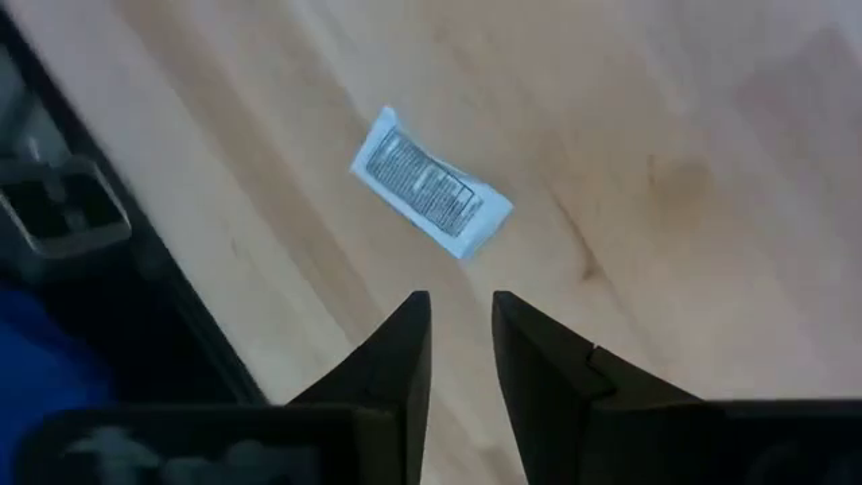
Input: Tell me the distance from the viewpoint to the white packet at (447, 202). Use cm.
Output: 16.8 cm
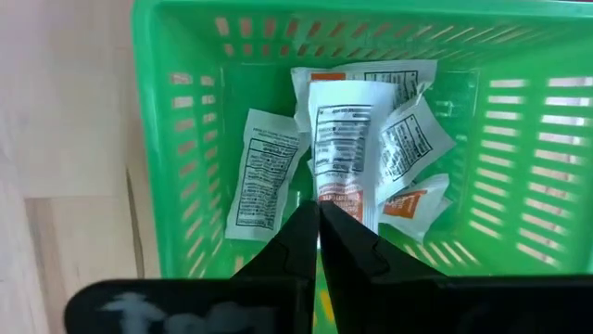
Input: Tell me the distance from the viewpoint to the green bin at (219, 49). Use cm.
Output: 11.0 cm
